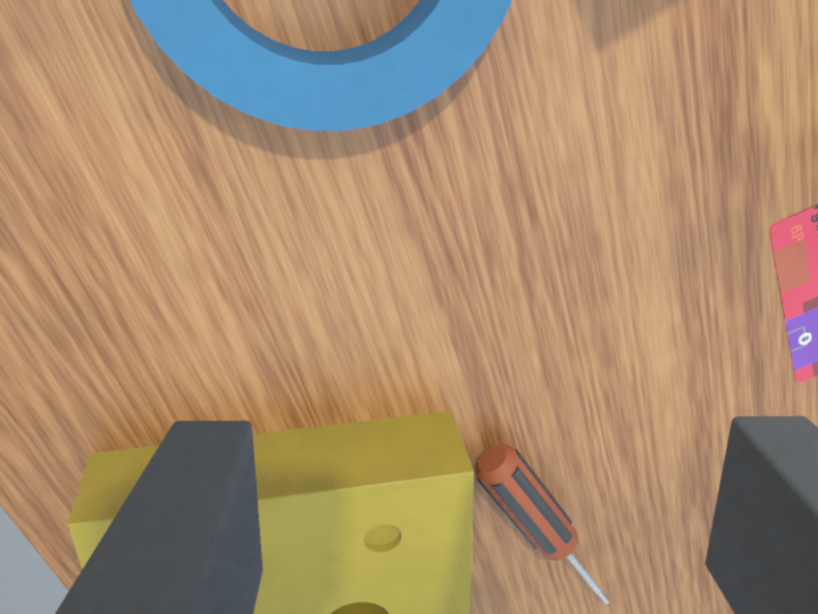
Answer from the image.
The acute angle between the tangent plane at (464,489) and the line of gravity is 90°.
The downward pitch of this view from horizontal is 60°.
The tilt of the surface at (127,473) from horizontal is 90°.
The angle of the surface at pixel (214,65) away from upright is 90°.
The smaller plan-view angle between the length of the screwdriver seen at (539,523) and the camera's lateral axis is 57°.
